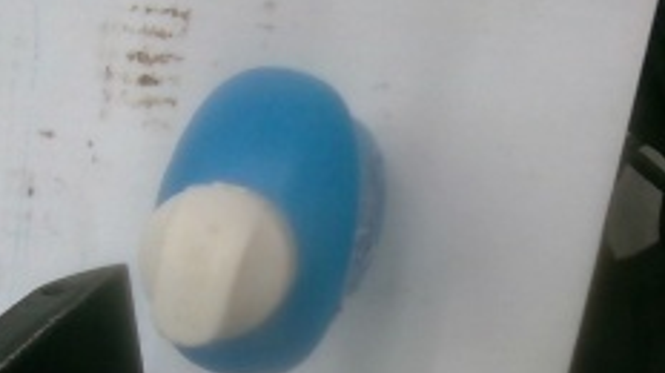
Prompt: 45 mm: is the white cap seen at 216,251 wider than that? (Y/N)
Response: N.

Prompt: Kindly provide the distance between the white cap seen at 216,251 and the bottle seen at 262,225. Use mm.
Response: 11 mm.

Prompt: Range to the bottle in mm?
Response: 130 mm.

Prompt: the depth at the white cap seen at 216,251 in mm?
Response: 125 mm.

